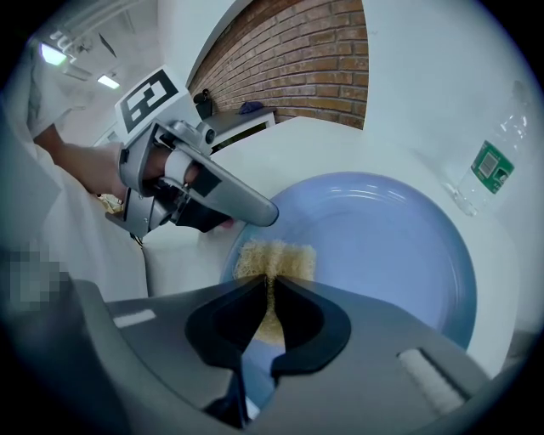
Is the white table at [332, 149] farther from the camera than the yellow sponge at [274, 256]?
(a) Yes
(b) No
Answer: (a) Yes
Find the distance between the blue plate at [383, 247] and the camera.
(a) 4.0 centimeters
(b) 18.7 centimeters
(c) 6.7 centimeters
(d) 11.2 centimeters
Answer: (d) 11.2 centimeters
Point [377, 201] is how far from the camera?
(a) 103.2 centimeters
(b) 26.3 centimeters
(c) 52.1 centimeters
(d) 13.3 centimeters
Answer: (d) 13.3 centimeters
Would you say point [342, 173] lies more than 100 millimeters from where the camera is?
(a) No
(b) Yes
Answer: (b) Yes
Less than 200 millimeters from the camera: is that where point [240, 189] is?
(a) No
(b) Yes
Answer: (b) Yes
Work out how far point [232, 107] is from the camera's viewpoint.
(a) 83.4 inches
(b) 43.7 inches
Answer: (b) 43.7 inches
